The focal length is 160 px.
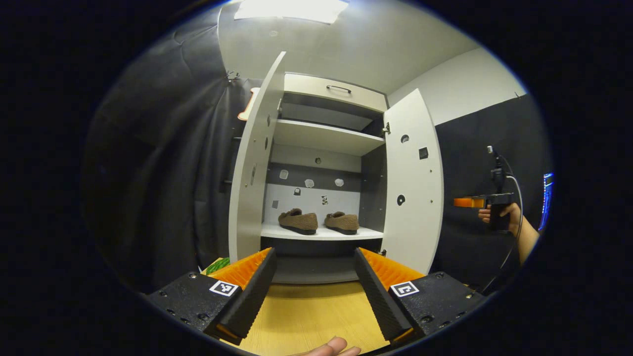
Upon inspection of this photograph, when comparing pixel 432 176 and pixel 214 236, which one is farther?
pixel 214 236

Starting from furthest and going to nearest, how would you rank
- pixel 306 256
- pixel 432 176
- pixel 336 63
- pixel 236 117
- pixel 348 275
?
pixel 336 63, pixel 236 117, pixel 306 256, pixel 348 275, pixel 432 176

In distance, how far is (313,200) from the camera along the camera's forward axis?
801mm

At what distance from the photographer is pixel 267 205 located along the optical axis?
0.749 meters

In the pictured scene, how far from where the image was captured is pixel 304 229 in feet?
1.685

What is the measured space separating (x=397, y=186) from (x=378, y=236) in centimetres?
23.1

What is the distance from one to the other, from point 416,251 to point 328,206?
51.9 cm

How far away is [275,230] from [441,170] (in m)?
0.585

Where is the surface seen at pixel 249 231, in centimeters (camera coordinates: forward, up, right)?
(30.7, -12.8, -14.7)

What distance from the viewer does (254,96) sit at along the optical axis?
0.831 meters

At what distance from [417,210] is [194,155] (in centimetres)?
98.5

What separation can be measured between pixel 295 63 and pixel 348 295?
8.346ft

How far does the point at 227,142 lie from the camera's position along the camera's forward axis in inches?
30.81

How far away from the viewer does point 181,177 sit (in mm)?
537

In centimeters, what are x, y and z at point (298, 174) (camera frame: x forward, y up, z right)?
(80.1, 3.3, -9.0)

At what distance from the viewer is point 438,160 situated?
34.5cm

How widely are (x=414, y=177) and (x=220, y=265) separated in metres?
0.790

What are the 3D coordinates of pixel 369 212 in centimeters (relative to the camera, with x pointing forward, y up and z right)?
(72.5, -17.9, 25.7)

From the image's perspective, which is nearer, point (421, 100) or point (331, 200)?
point (421, 100)

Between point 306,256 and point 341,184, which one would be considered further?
point 341,184

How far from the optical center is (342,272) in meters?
0.539

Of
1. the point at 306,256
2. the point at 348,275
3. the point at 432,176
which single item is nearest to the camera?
the point at 432,176

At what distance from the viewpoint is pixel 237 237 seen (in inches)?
8.88
